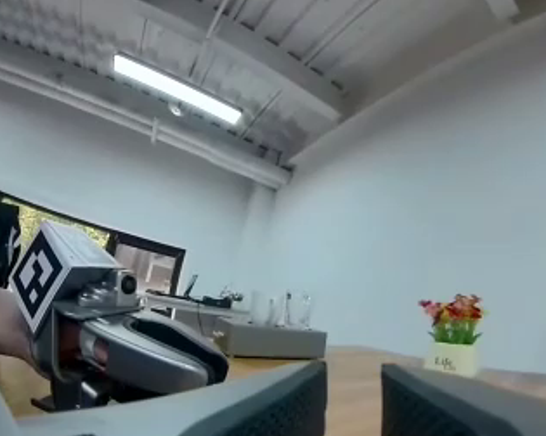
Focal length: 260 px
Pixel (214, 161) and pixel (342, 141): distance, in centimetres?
180.0 cm

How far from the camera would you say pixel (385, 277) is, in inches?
60.2 in

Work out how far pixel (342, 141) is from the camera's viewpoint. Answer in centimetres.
259.4 cm

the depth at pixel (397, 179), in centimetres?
169.3 cm

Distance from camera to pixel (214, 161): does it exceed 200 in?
No

